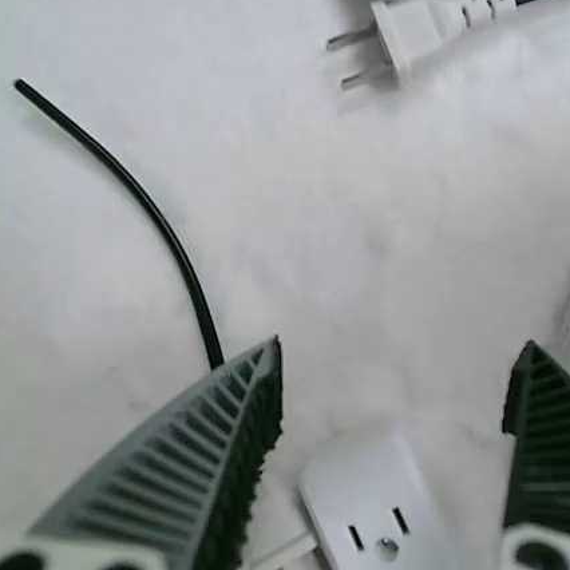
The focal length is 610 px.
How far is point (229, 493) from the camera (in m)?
0.09
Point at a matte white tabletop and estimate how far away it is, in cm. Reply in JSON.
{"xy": [48, 8], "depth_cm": 17.0}
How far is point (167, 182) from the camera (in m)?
0.17
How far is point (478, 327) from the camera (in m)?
0.15
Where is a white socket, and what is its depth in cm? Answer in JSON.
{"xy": [368, 517], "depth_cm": 15.6}
